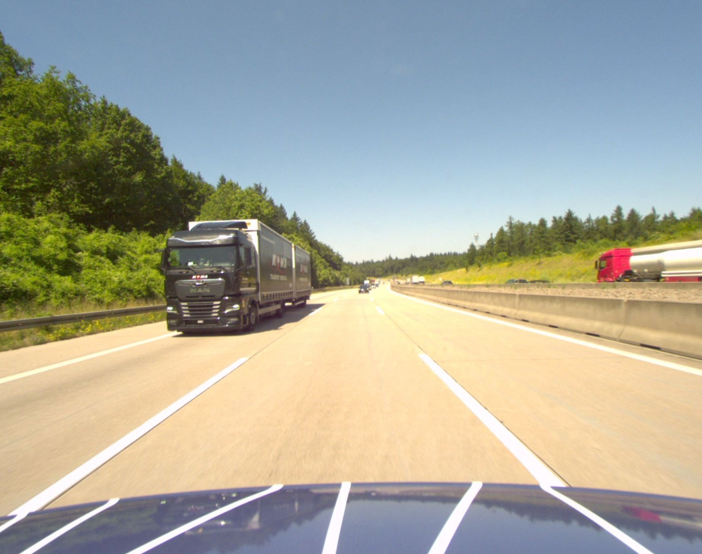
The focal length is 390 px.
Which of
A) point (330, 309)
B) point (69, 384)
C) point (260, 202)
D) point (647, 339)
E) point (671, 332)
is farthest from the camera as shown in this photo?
point (260, 202)

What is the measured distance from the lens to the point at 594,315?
1038cm

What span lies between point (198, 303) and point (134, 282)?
14.0 metres

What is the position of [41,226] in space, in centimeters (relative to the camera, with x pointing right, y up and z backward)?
(-1656, 268, -2057)

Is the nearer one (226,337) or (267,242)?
(226,337)

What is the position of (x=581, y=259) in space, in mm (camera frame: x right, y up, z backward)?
(35882, 2646, -61222)

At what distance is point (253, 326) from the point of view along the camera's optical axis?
43.5 ft

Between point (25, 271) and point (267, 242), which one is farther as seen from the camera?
point (25, 271)

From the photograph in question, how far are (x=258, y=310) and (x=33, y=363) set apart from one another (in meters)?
6.46

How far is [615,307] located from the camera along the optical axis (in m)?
9.56

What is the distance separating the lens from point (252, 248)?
14.2m

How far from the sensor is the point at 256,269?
14.2 m

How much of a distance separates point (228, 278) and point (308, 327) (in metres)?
4.07

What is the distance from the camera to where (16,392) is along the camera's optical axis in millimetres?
6382

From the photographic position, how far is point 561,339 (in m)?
10.7

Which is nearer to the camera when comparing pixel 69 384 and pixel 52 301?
pixel 69 384

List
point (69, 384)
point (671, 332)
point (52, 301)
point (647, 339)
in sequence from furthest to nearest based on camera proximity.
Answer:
point (52, 301), point (647, 339), point (671, 332), point (69, 384)

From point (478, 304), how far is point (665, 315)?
40.4 feet

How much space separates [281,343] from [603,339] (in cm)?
840

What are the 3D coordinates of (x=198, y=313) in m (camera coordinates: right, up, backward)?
(-4.78, -1.16, -11.98)

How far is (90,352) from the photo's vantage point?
10.3 m

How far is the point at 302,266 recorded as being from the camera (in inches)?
987

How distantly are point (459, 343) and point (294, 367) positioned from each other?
4.78m
